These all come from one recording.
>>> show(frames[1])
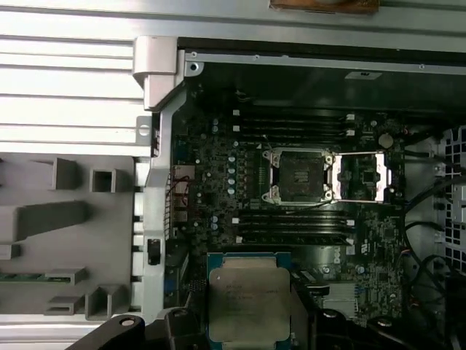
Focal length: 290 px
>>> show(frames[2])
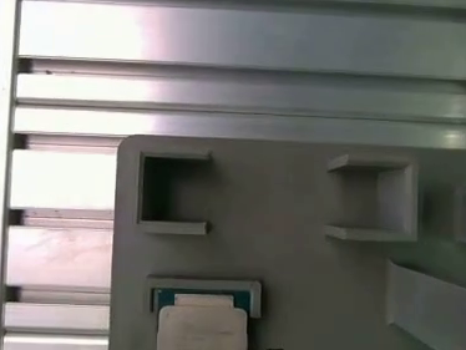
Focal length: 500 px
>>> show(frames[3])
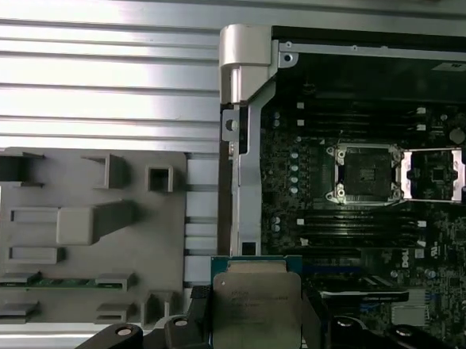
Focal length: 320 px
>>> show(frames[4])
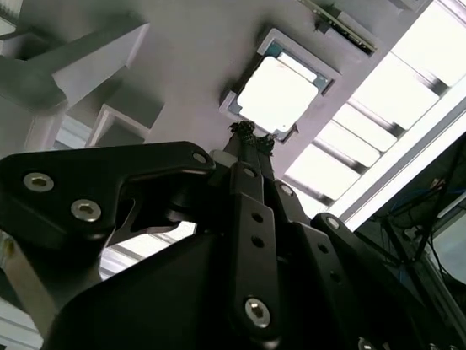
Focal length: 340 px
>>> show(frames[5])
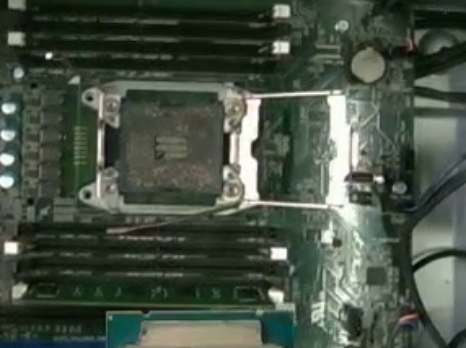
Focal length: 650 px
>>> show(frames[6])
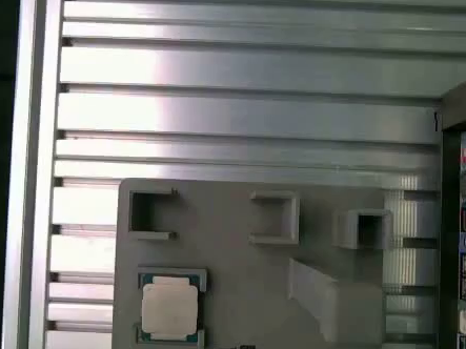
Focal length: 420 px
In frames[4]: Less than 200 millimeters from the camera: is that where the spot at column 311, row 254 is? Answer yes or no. Yes
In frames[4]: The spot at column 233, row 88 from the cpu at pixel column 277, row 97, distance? About 34 millimeters, straight-line.
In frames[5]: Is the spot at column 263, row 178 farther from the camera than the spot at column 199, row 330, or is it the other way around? The spot at column 263, row 178 is further away.
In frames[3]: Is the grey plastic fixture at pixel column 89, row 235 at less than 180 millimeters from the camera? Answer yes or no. No
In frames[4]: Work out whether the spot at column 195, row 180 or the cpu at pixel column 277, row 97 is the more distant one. My answer is the cpu at pixel column 277, row 97.
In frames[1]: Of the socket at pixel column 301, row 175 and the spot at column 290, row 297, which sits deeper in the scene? The socket at pixel column 301, row 175 is deeper.
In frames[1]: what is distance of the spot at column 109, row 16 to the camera Roughly 395 millimeters from the viewpoint.
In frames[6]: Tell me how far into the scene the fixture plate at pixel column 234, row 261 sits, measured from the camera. About 337 millimeters from the camera.
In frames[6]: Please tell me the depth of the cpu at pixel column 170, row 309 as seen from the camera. It's about 315 millimeters away.
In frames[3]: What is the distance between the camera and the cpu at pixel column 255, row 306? Depth: 149 millimeters.
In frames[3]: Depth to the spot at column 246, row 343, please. About 148 millimeters from the camera.
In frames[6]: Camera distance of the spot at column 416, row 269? The spot at column 416, row 269 sits about 350 millimeters away.
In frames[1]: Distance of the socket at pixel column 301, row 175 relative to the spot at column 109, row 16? The distance is about 341 millimeters.
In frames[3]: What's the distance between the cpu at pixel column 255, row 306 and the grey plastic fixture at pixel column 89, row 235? Approximately 154 millimeters.
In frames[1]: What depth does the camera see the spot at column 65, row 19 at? Estimated at 392 millimeters.
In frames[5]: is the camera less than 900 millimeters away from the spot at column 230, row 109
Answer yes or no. Yes
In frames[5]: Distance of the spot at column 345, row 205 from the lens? I'd estimate 389 millimeters.
